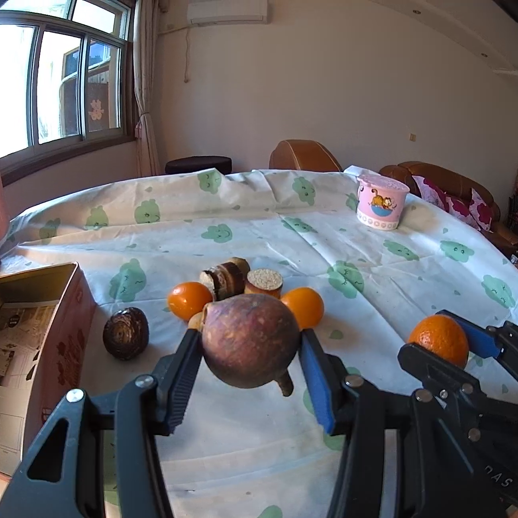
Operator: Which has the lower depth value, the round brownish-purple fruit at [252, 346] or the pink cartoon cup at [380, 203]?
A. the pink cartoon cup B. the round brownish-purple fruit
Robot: B
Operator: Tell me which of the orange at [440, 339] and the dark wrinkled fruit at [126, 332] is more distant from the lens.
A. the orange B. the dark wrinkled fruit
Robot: B
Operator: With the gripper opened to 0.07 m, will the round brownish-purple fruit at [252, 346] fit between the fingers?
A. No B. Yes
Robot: B
